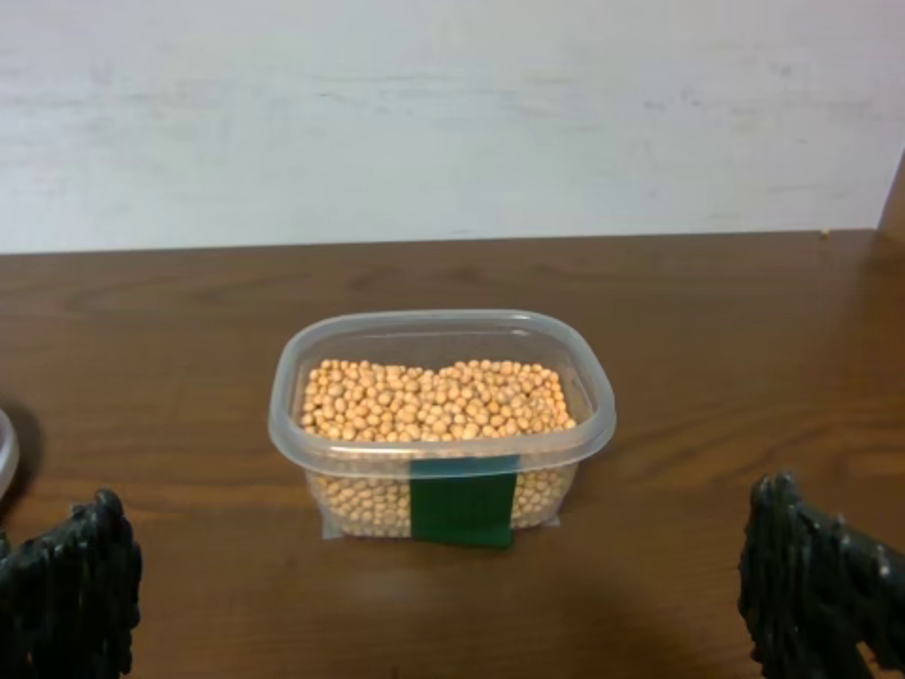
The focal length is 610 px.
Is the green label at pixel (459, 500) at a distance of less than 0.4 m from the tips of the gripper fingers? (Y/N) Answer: Y
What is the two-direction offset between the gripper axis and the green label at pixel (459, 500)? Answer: 0.014 m to the right and 0.110 m down
